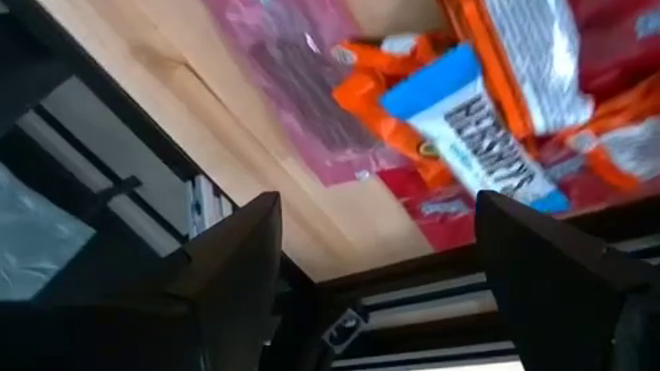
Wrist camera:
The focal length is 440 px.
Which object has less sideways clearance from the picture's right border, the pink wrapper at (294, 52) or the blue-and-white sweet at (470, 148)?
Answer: The blue-and-white sweet
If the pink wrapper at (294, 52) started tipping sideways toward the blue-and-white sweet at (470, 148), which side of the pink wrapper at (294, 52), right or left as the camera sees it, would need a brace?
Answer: Right
